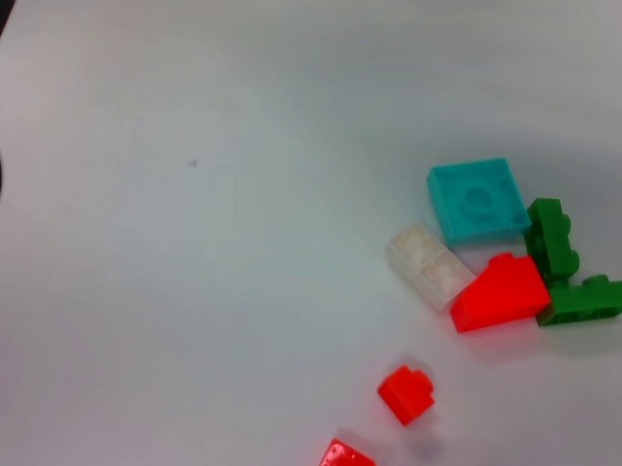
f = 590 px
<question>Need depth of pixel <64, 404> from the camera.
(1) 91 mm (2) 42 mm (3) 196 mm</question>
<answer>(3) 196 mm</answer>
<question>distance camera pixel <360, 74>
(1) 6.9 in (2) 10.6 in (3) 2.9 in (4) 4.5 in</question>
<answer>(2) 10.6 in</answer>
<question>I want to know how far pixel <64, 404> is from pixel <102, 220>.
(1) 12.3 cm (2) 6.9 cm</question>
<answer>(2) 6.9 cm</answer>
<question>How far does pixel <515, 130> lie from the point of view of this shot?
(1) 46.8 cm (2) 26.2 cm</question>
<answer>(2) 26.2 cm</answer>
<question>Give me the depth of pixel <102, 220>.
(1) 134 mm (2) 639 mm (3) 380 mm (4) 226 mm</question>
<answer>(4) 226 mm</answer>
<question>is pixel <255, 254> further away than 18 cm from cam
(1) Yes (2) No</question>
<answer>(1) Yes</answer>
